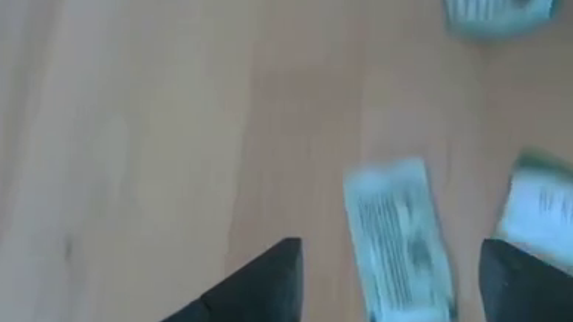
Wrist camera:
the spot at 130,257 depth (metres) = 0.194
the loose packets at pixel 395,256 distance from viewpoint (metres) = 0.176
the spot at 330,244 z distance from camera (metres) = 0.182
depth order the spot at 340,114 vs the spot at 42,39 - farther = spot at 42,39
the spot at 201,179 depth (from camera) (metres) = 0.198
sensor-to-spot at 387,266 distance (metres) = 0.175
